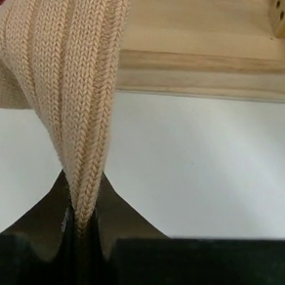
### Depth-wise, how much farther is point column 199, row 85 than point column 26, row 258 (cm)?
around 37.6 cm

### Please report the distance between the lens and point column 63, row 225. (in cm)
around 8.7 cm

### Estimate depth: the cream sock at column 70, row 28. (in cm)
around 7.8 cm

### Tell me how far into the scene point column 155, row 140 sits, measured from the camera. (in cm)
around 39.7 cm

